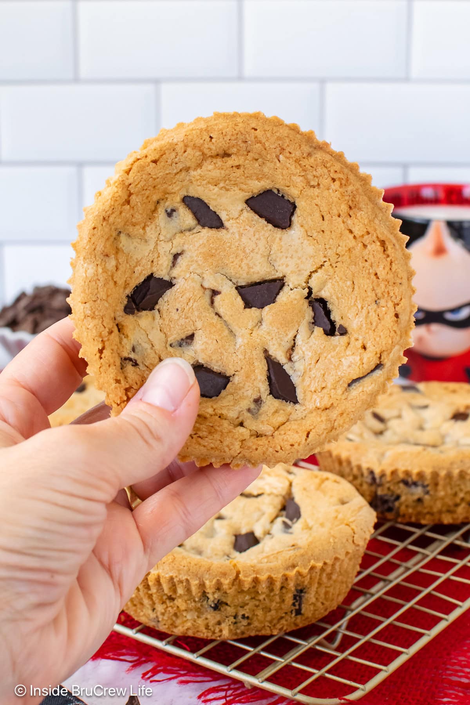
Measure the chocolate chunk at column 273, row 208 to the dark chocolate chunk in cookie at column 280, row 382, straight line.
5.3 centimetres.

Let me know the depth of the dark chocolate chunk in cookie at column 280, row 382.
32.9 centimetres.

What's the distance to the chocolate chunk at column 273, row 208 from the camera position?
32.5 centimetres.

